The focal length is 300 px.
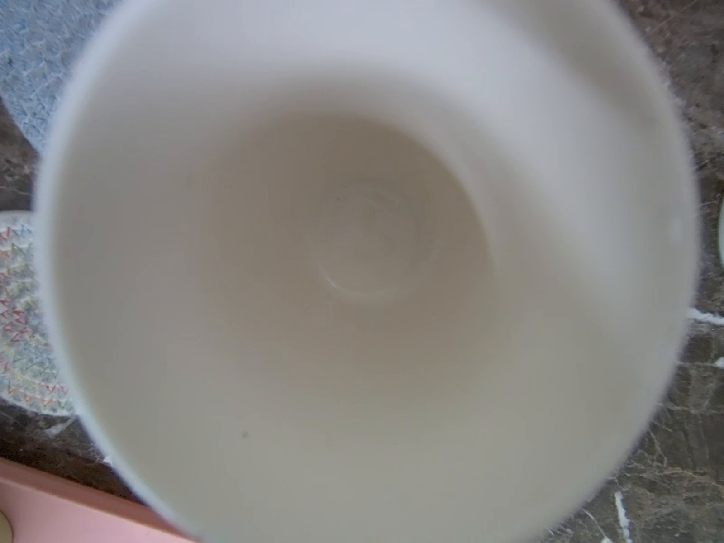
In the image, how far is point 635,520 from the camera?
21.0 centimetres

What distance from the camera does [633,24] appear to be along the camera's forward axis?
0.14 metres

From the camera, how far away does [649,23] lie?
0.14m

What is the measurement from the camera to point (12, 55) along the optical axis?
135 millimetres

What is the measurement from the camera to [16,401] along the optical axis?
0.17m

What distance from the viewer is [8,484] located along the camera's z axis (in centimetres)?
17.9

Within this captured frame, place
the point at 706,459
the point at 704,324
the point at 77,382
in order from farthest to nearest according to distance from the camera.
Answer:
the point at 706,459, the point at 704,324, the point at 77,382

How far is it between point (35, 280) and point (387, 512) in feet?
0.67

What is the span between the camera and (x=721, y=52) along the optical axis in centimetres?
14.1

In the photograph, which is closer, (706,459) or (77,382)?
(77,382)

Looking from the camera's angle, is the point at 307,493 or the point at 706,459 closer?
the point at 307,493

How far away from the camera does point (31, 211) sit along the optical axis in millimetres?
151

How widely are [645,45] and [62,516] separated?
0.41 m

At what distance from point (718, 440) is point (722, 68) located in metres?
0.21

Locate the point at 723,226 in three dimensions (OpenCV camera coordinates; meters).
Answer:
(0.192, -0.022, 0.157)

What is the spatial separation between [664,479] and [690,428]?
0.04 metres

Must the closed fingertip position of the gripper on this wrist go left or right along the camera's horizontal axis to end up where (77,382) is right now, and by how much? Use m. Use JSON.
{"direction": "left", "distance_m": 0.046}

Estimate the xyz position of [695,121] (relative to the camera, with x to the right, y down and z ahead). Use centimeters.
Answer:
(16.8, -7.1, 14.9)

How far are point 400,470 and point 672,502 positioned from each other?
0.27 metres

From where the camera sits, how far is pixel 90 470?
19.6cm

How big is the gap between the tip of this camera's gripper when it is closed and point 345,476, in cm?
4.1

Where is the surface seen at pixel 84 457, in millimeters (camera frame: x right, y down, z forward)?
(-173, 108, 194)

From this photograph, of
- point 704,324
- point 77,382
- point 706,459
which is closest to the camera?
point 77,382

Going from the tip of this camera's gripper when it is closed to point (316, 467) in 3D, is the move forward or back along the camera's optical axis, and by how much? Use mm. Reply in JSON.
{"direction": "back", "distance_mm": 38}

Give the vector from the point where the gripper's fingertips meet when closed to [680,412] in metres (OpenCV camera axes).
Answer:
(0.200, 0.034, 0.094)

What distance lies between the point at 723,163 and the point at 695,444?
0.547ft
